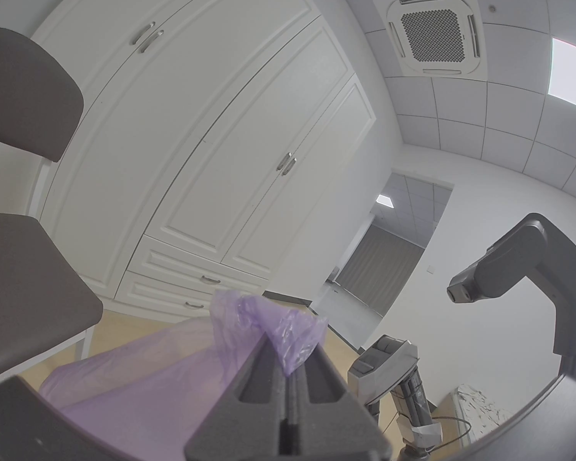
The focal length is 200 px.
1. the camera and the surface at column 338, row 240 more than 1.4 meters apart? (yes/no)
Yes.
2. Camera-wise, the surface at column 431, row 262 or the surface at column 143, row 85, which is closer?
The surface at column 143, row 85.
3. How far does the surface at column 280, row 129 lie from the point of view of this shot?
About 0.868 meters.
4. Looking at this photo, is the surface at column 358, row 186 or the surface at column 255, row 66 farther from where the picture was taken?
The surface at column 358, row 186.
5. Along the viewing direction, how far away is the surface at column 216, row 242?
About 0.918 meters.
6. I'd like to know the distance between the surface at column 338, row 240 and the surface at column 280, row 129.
About 1.964 meters.
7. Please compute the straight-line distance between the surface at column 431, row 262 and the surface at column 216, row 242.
About 2.281 meters.
